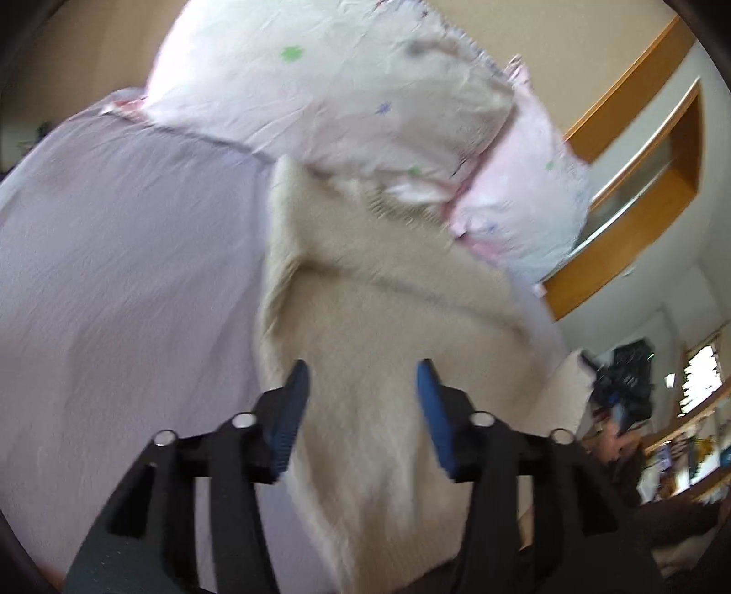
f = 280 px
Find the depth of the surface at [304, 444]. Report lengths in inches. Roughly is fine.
6 in
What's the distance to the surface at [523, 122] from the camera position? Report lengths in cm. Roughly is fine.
43 cm
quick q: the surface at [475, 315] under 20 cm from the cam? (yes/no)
No
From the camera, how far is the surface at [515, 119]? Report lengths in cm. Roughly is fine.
43 cm
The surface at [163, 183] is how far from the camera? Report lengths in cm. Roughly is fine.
20 cm
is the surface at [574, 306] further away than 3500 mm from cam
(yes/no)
No
